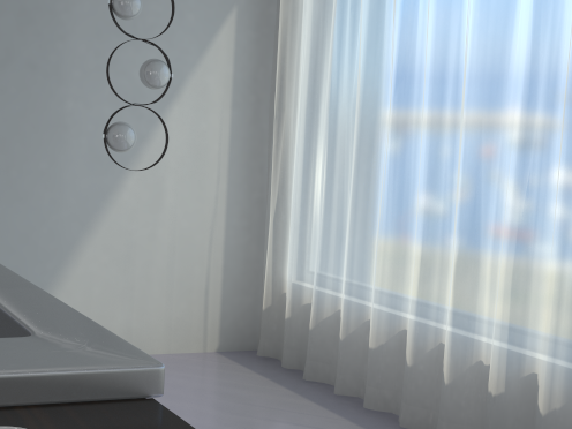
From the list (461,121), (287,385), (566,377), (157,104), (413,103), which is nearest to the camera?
(566,377)

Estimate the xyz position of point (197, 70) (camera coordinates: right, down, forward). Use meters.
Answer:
(-0.53, -0.86, 6.23)

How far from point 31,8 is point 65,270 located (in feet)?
4.86

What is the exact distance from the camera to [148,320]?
6.21 m

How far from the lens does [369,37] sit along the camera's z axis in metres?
5.23

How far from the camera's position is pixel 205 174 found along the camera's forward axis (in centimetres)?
630

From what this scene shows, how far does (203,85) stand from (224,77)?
146mm

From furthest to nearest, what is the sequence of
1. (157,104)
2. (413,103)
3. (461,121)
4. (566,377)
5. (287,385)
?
1. (157,104)
2. (287,385)
3. (413,103)
4. (461,121)
5. (566,377)

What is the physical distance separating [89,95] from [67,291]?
1.14 m

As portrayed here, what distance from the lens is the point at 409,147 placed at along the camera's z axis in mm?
4953

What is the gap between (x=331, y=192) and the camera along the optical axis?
5.57 meters

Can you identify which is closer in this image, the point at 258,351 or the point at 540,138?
the point at 540,138

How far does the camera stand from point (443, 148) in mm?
4677

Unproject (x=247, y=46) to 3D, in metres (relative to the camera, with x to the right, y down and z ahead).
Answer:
(-0.24, -1.03, 6.36)

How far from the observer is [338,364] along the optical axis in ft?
17.7

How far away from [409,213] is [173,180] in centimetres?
181

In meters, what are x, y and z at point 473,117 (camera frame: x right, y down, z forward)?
(0.81, -0.42, 4.41)

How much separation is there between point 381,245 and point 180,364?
1598 mm

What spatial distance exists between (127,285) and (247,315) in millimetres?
820

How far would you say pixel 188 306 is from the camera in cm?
632

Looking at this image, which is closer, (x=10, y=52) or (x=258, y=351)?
(x=10, y=52)

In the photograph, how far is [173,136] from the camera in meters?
6.19
